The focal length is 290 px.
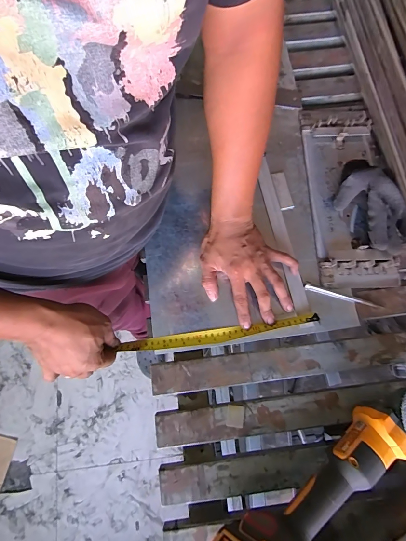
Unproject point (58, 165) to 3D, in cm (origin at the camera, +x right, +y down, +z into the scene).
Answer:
(-12.6, -9.1, 25.4)

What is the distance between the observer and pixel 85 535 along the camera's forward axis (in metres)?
1.11

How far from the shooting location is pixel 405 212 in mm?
506

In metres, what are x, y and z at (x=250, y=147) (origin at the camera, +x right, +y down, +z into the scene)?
(0.066, -0.171, 0.403)

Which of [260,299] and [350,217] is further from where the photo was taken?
[350,217]

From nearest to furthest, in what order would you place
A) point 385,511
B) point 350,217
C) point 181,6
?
point 181,6 → point 385,511 → point 350,217

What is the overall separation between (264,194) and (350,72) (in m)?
0.34

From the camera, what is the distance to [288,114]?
0.59 metres

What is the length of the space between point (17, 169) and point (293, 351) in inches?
17.28

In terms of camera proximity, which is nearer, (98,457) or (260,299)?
(260,299)

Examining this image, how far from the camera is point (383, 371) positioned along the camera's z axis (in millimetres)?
1227

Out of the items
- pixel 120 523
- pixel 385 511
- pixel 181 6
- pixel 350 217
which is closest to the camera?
pixel 181 6

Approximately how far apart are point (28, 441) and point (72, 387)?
0.26m

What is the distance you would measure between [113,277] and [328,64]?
641 mm

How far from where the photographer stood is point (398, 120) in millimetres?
554

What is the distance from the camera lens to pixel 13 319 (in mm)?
337

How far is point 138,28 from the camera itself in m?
0.20

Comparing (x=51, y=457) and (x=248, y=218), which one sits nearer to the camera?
(x=248, y=218)

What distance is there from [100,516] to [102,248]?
128.3 centimetres

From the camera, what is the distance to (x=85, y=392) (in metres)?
1.27

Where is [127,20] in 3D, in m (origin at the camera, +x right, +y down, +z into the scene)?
(-0.049, -0.161, 0.188)

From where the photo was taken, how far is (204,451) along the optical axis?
466 mm

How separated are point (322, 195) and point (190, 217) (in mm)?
250
